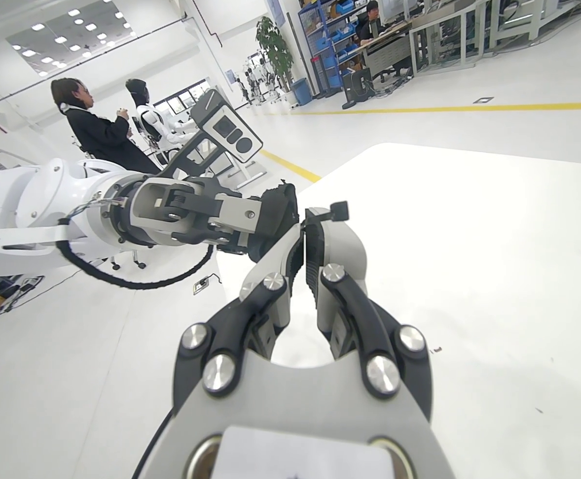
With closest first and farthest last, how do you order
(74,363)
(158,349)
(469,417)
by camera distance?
(469,417) < (158,349) < (74,363)

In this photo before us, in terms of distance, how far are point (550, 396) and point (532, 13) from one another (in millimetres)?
4146

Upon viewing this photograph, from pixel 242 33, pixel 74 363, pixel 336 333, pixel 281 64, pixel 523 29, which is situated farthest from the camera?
pixel 242 33

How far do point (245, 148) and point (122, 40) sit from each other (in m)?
7.218

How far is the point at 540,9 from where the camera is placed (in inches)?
76.82

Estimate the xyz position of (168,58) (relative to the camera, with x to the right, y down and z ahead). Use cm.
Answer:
(-288.8, -436.0, 500.7)

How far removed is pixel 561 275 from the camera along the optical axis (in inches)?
8.84

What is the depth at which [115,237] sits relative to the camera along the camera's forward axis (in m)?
0.201

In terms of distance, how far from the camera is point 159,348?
4.722 ft

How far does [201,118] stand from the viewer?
20.1 cm

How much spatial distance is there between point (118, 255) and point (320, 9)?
517.9 cm

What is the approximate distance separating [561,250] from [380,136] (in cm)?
238.4

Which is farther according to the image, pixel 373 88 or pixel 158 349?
pixel 373 88

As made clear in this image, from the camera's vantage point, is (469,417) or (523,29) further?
(523,29)

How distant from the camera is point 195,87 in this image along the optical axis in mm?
5379

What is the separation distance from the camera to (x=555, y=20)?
2242 millimetres

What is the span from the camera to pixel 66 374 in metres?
1.661

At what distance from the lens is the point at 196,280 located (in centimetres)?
178.7

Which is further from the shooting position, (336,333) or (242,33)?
(242,33)

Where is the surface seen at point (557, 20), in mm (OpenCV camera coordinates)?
(3421, -2805, 2239)

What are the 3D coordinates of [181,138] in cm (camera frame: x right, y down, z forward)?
(-123.7, -117.2, 247.6)

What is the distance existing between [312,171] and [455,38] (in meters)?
3.202

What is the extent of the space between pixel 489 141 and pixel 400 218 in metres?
1.811
